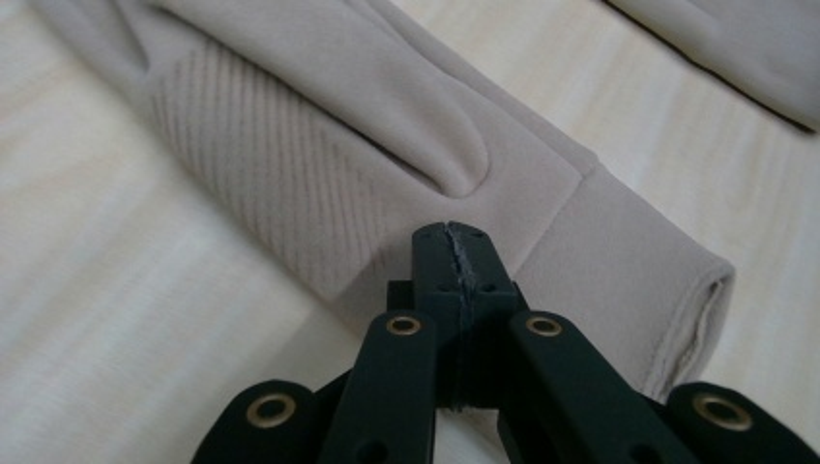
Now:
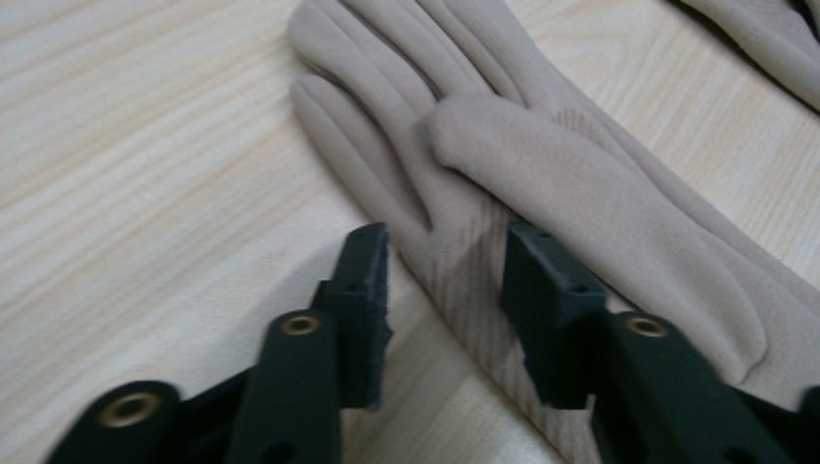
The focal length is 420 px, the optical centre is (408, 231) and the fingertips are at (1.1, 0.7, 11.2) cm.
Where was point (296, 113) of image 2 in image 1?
[32, 3]
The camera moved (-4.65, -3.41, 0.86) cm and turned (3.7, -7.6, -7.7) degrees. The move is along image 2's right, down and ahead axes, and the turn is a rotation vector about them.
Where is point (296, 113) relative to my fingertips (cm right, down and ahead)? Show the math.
In image 1: (32, 3)
Lens distortion: small
Corrected for the turn = (32, 3) rotated by (-3.7, 7.6, 7.7) degrees = (159, 18)
Disparity in x = 159 - 296 = -137 px
Pixels from centre = 159 - 408 = -249 px
Depth = (focal length · move right - pixels from centre · move ahead) / disparity = (420 · (-4.65) - (-249) · 0.86) / (-137) = (-1953 - (-214.14)) / (-137) = -1738.86 / (-137) = 12.7 cm
Right of the camera = (x - centre x) · depth / focal length = (296 - 408) · 12.7 / 420 = -3.4 cm
Down from the camera = (y - centre y) · depth / focal length = (113 - 231) · 12.7 / 420 = -3.6 cm
From the fingertips = (right, down, depth) - fingertips = (-3.4, -3.6, 12.7) - (1.1, 0.7, 11.2) = (-4.5, -4.3, 1.5) cm
Would closing now pinch that exact spot? no
